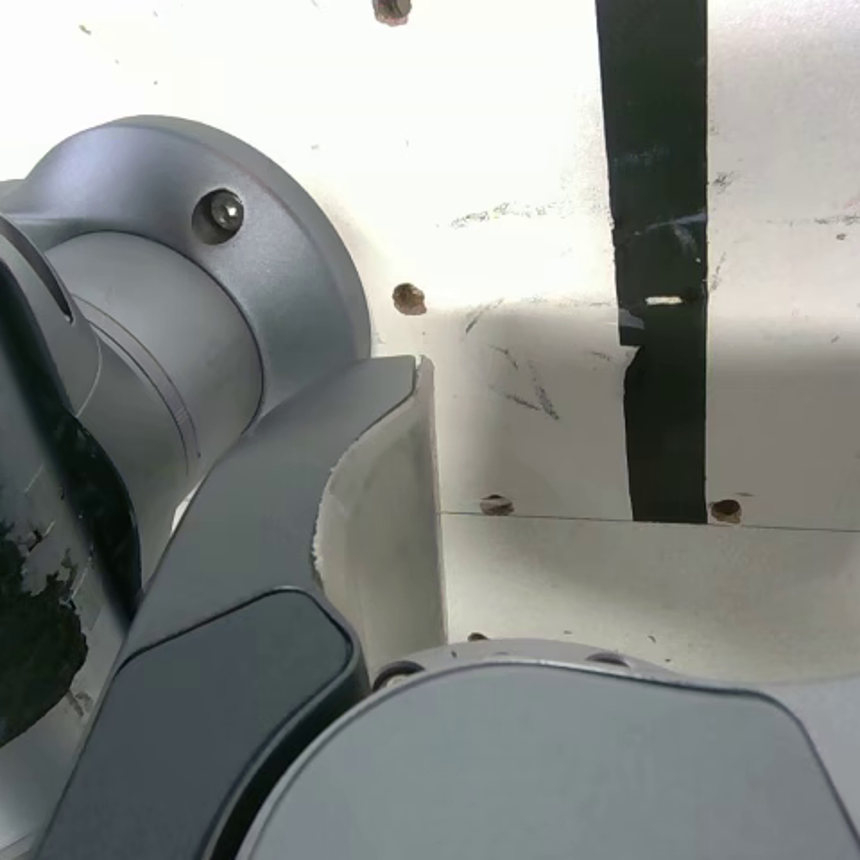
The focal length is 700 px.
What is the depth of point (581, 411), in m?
0.19
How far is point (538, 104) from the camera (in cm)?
14.9
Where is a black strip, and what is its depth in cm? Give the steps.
Location: (654, 49)
Edge pixels: (617, 262), (705, 260)
Apparent size = sqrt((705 - 617)^2 + (262 - 260)^2) = 88 px
True size ≈ 1.9 cm
Depth = focal length * true size / apparent size = 700 * 1.9 / 88 = 15.1 cm
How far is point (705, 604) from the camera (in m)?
0.22
